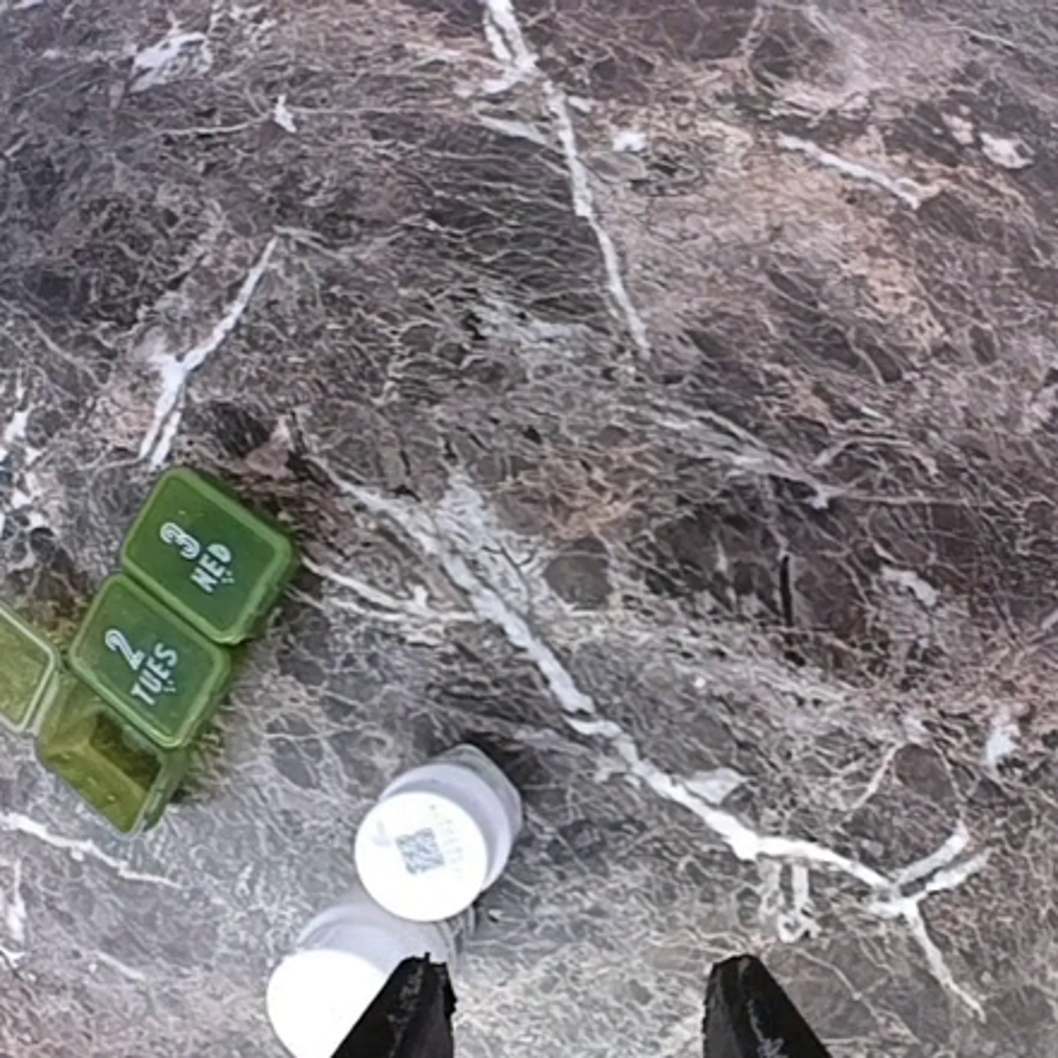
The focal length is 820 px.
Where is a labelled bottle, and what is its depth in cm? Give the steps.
Position in the image: (435, 840)
Opposite edges: (387, 787), (491, 883)
Apparent size = √((491 − 387)² + (883 − 787)²) = 142 px
Real size ≈ 2.6 cm
Distance from the camera = focal length × real size / apparent size = 820 × 2.6 / 142 = 15.0 cm
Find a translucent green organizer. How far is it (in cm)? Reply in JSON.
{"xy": [200, 550], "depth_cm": 17.5}
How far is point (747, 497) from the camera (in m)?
0.193
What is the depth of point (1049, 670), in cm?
18.7
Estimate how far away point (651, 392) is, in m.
0.196
